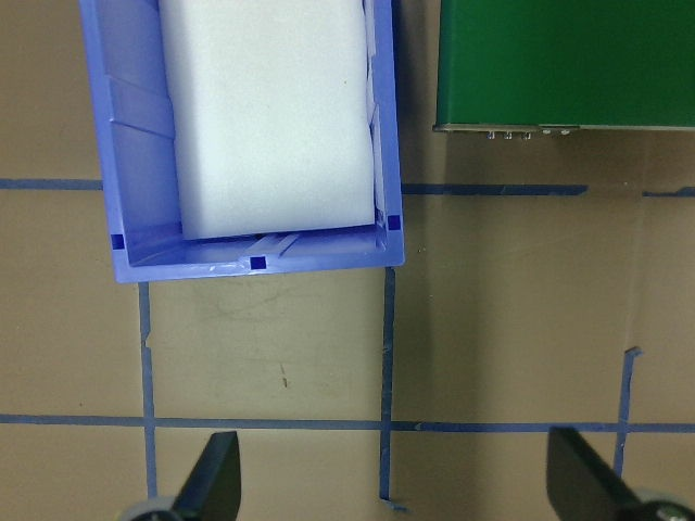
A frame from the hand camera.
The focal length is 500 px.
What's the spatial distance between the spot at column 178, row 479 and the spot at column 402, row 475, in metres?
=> approx 0.237 metres
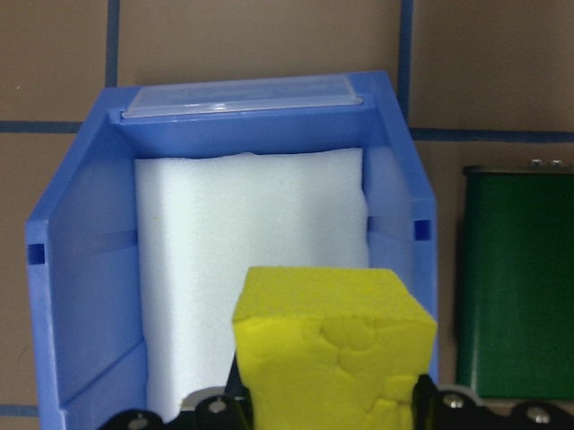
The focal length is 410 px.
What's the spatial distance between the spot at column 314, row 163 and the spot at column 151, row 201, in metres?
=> approx 0.125 metres
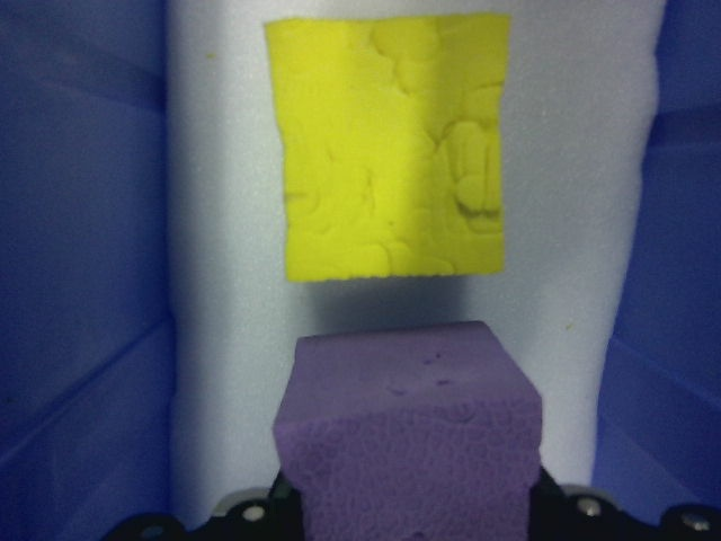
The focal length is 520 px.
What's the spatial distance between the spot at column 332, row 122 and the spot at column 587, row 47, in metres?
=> approx 0.110 metres
